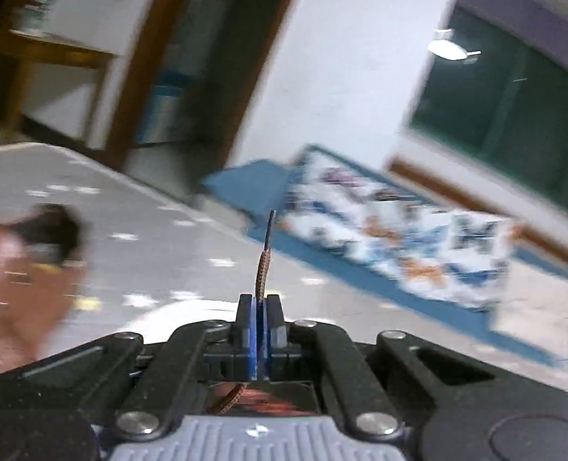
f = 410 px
Operator: Roughly how far is the spot at pixel (253, 181) from the spot at pixel (129, 13) in the actual scene?
Robot: about 151cm
Operator: So how far away from us is the spot at pixel (253, 181) in this picture?
Robot: about 156cm
Operator: Where along the depth axis is the spot at pixel (131, 138), counting from the camera?
Robot: about 254cm
Operator: Depth to the spot at pixel (358, 17), please.
Robot: about 189cm
Operator: What is the true 3D distance from the spot at pixel (217, 78) to the spot at pixel (39, 347)?
Robot: about 425cm
Operator: Could you check which is nearer to the camera, the spot at pixel (39, 347) or the spot at pixel (333, 351)?
Robot: the spot at pixel (333, 351)
